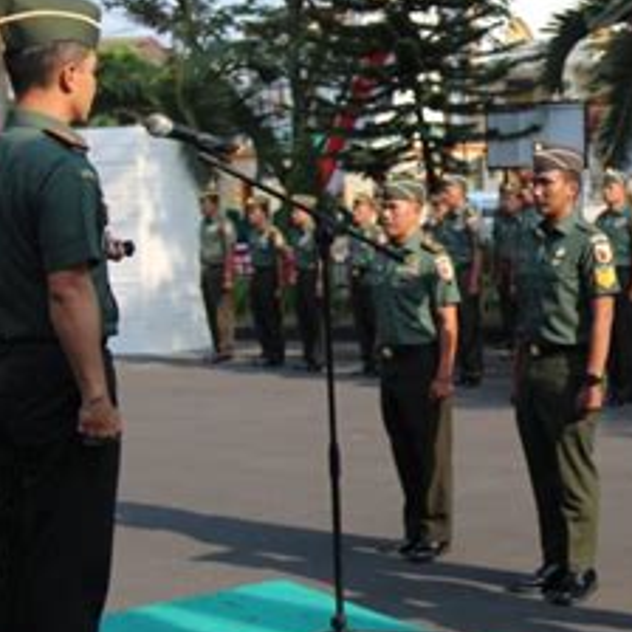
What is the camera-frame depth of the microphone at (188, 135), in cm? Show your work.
Edges: (143, 120), (236, 151)
True size across the view ≈ 28.6 cm
Size in the image = √((236 − 143)² + (151 − 120)²) = 98 px
Focal length ≈ 1470 px
Distance = focal length × true size ÷ size in the image = 1470 × 28.6 ÷ 98 = 429.0 cm
